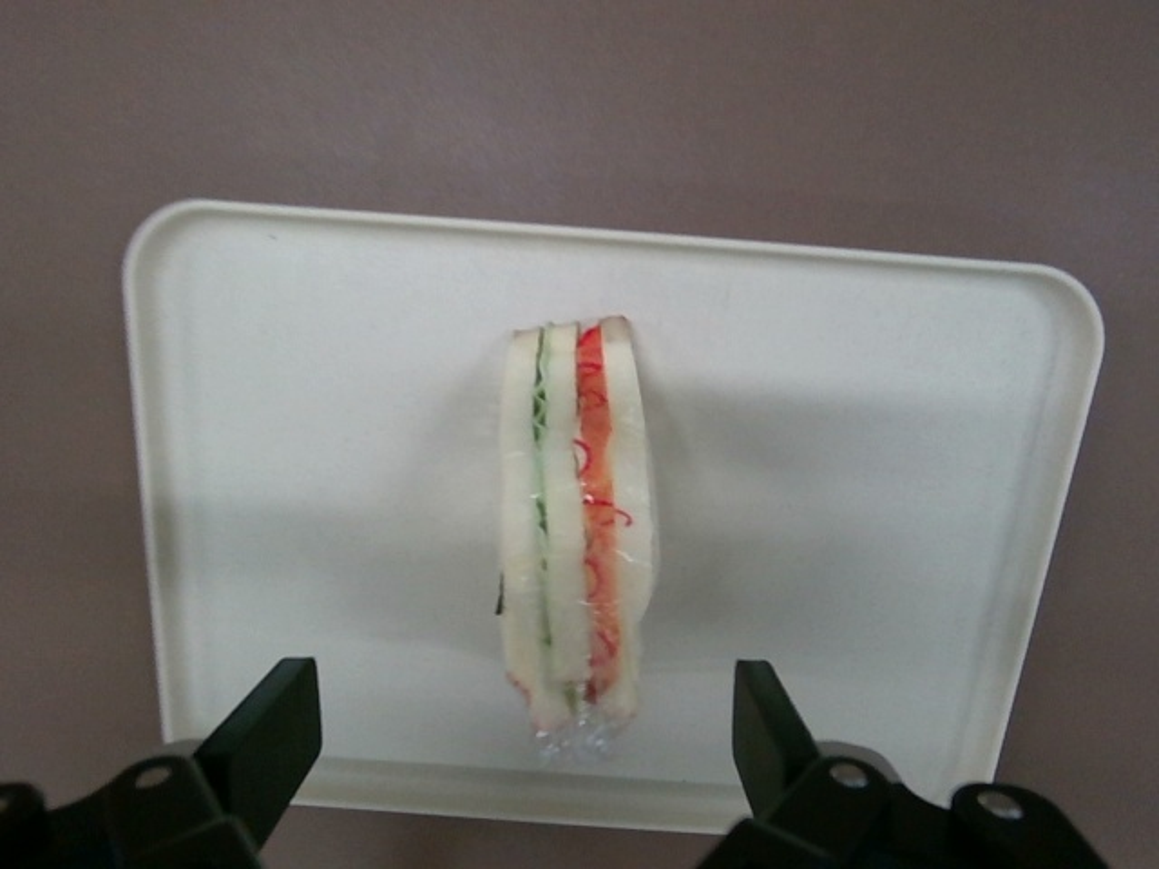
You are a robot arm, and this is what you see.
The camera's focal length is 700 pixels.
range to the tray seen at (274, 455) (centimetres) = 29.5
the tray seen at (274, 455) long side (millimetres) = 387
